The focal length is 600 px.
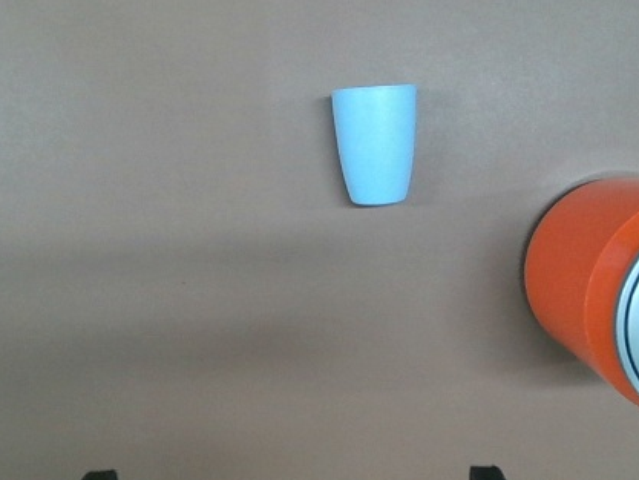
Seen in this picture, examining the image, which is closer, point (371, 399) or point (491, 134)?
point (491, 134)

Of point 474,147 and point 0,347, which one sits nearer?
point 474,147

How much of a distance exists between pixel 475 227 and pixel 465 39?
18.5 centimetres

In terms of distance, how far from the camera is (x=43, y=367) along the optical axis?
655mm

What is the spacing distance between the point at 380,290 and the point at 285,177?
15.3 cm

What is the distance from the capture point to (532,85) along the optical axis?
1.896 feet

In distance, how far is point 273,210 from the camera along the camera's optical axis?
2.013ft

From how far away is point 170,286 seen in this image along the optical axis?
632 millimetres

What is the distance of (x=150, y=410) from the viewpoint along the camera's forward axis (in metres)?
0.654

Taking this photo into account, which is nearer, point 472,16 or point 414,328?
point 472,16

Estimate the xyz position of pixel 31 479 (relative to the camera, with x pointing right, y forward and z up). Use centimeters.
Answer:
(-33.1, 67.6, -27.5)

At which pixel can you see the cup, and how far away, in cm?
[376,144], 53.2 cm

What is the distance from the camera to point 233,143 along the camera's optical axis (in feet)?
1.988

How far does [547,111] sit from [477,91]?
0.072 meters

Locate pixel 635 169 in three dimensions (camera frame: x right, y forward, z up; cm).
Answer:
(31.5, 58.3, 7.0)

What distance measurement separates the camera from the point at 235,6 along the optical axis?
0.586 m

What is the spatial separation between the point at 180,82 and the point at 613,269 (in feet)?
1.420

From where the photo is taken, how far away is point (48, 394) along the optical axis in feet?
2.163
